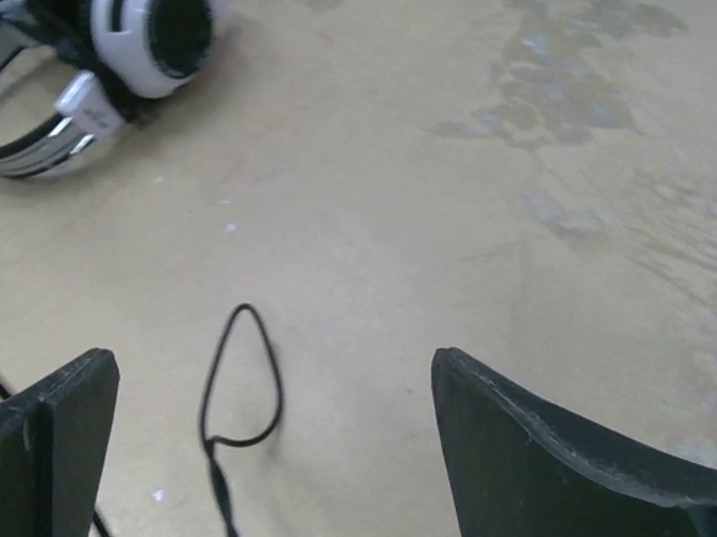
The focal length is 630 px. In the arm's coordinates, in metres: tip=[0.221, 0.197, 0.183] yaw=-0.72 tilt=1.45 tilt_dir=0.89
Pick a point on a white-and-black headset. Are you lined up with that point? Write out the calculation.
White-and-black headset: at (116, 3)
Spot straight below the gripper: (367, 519)
Error right in the image ≈ -0.123 m
Error up in the image ≈ 0.293 m
Image right, in the arm's axes = (cos(yaw), sin(yaw)) = (cos(-0.72), sin(-0.72)) = (0.752, -0.659)
Image up, in the arm's axes = (-sin(yaw), cos(yaw)) = (0.659, 0.752)
Move = error right * image right + error up * image up = -0.123 * (0.752, -0.659) + 0.293 * (0.659, 0.752) = (0.101, 0.301) m
Target = tip + move = (0.221, 0.197) + (0.101, 0.301) = (0.322, 0.498) m
Length of the move = sqrt(0.101^2 + 0.301^2) = 0.317 m
Lined up (within 0.02 m)? 0.317 >= 0.02, so no
